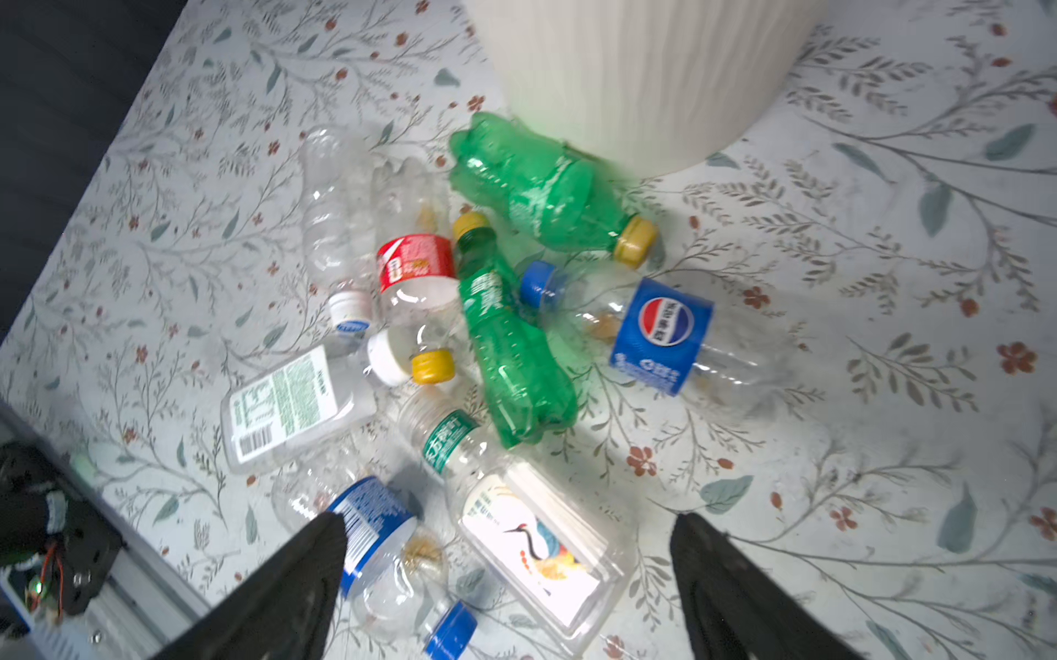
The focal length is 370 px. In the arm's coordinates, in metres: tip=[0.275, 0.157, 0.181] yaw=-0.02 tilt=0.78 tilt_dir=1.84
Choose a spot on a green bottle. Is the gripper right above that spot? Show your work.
Green bottle: pixel (515, 172)
Spot straight below the gripper: (572, 469)
Error right in the image ≈ -0.023 m
Error up in the image ≈ 0.181 m
Image right, in the arm's axes = (cos(yaw), sin(yaw)) = (cos(-0.02), sin(-0.02)) = (1.000, -0.020)
Image up, in the arm's axes = (-sin(yaw), cos(yaw)) = (0.020, 1.000)
Move = error right × image right + error up × image up = -0.023 × (1.000, -0.020) + 0.181 × (0.020, 1.000) = (-0.019, 0.181) m
Goal = tip + move = (0.275, 0.157) + (-0.019, 0.181) = (0.256, 0.338) m
Distance to move = √((-0.019)² + 0.181²) = 0.182 m
Lined up (within 0.02 m)? 0.182 ≥ 0.02, so no
